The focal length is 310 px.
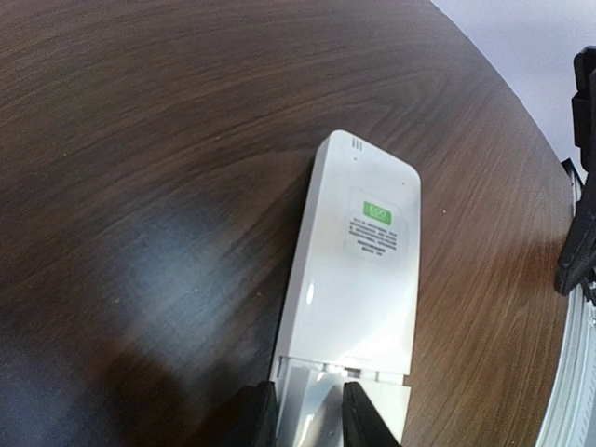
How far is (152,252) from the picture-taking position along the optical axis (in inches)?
4.10

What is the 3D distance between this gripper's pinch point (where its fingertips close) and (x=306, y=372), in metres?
0.008

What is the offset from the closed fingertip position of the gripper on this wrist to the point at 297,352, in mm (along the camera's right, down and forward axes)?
(-4, -14, 5)

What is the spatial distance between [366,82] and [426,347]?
176 mm

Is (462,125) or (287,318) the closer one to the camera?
(287,318)

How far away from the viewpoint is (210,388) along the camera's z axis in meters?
0.096

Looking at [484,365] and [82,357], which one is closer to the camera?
[82,357]

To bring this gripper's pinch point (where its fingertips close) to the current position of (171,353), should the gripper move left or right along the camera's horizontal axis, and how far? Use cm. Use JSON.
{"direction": "left", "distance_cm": 4.7}

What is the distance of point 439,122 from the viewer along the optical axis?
0.230m

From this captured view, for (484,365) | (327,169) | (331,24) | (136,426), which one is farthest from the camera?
(331,24)

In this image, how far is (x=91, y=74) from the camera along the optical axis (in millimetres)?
114

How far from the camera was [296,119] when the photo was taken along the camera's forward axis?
0.518 feet

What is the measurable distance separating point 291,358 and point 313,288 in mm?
26

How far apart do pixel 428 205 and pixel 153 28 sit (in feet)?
0.645

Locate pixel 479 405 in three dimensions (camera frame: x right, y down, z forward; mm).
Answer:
(102, 102, 146)

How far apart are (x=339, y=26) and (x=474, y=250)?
0.204 m

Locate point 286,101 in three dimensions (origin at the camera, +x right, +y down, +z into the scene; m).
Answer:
(-0.011, -0.071, 0.160)

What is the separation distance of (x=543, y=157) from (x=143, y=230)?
502 millimetres

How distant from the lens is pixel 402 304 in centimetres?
12.3

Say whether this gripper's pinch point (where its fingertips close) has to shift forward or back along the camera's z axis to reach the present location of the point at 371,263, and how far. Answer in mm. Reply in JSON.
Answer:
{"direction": "forward", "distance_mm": 30}

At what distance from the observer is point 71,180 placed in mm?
97

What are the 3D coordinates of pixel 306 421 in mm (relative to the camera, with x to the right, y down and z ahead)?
(0, 61, 89)

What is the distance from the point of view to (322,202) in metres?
0.123

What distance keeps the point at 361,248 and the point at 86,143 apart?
0.122m

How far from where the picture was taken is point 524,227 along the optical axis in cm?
24.3

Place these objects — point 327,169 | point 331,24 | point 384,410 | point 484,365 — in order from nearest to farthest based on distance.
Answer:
point 384,410 → point 327,169 → point 484,365 → point 331,24

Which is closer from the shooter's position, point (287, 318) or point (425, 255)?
point (287, 318)
